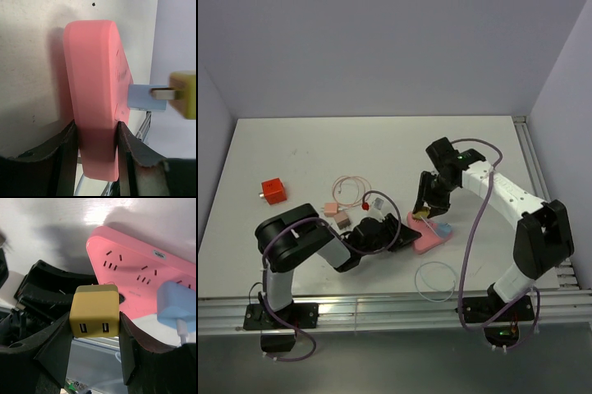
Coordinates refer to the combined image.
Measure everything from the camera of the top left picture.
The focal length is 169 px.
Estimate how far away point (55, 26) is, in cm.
12.2
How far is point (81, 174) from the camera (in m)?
0.20
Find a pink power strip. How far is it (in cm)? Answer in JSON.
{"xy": [93, 86], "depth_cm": 11.2}
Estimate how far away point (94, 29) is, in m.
0.10
